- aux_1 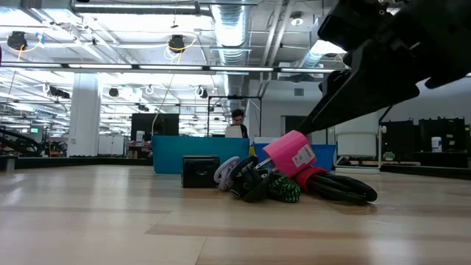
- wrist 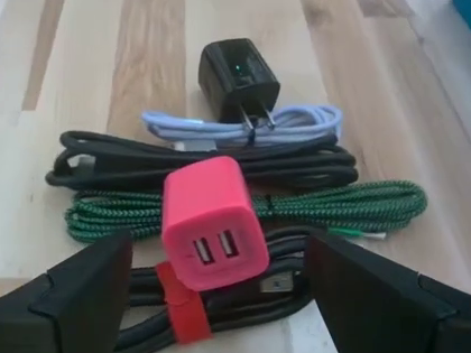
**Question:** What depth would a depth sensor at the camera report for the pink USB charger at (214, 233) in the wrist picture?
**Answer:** ~0.123 metres.

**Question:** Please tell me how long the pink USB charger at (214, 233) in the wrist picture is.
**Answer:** ~0.048 metres.

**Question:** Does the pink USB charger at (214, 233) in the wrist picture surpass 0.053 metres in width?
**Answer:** No.

